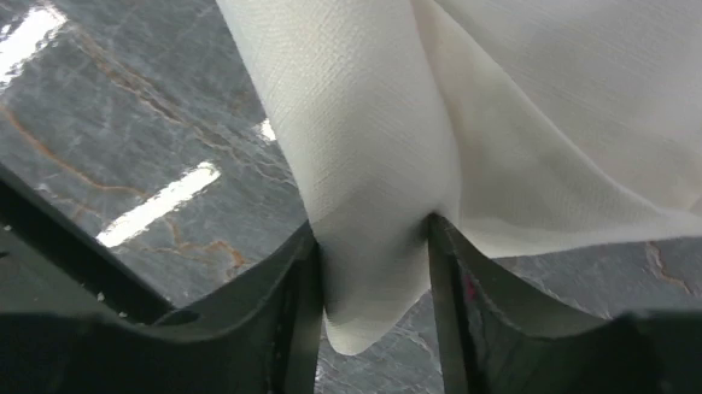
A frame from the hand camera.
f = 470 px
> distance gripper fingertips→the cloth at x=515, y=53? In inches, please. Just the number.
2.6
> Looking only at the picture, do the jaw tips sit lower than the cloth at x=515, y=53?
yes
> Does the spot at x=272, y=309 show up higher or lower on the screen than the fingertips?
lower
